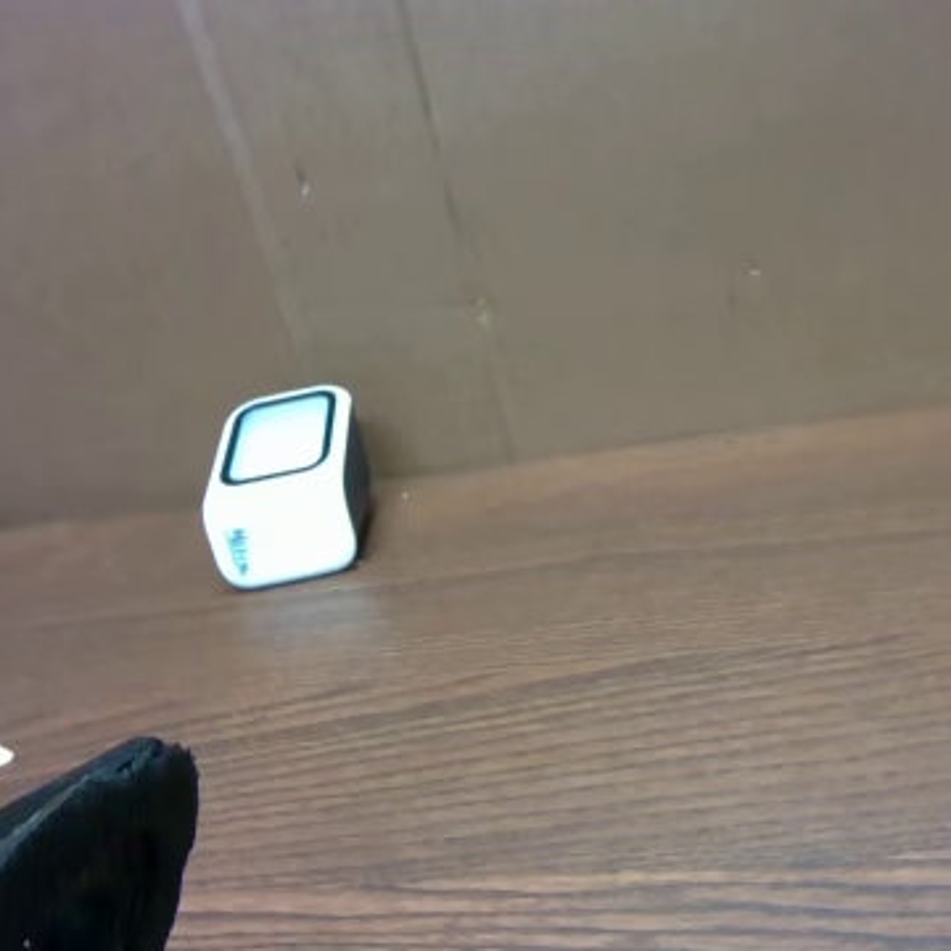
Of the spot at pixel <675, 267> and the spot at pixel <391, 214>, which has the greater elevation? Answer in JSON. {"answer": "spot at pixel <391, 214>"}
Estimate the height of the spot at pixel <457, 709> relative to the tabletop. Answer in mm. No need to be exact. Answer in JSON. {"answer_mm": 0}
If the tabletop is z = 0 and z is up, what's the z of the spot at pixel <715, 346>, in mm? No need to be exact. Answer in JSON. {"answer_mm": 64}
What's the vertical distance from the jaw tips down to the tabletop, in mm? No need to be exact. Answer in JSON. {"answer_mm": 182}
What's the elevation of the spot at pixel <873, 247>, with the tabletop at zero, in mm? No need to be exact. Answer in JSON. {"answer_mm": 115}
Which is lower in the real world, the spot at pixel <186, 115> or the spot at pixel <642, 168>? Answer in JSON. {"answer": "spot at pixel <642, 168>"}
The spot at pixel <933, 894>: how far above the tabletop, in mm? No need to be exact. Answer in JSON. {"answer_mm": 0}
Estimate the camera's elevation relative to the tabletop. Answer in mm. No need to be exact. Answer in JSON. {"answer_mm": 252}
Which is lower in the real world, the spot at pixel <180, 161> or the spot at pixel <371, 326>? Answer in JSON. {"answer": "spot at pixel <371, 326>"}
